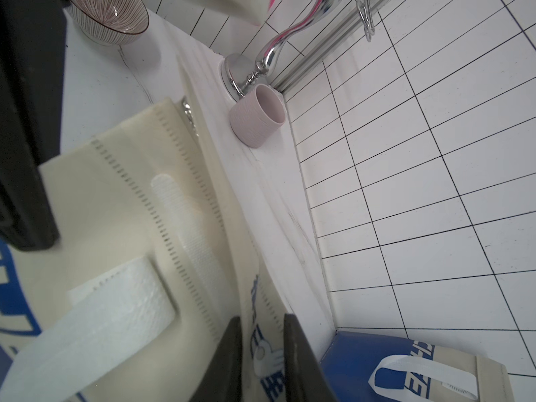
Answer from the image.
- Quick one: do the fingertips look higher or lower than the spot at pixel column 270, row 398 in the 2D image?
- higher
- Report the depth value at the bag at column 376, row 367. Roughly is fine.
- about 0.38 meters
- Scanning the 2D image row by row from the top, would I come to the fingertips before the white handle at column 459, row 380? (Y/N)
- Y
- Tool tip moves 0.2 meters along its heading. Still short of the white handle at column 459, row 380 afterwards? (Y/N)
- N
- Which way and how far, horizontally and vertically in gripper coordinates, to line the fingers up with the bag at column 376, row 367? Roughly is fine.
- 0.19 meters to the right, 0.32 meters down
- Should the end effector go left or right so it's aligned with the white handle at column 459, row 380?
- right
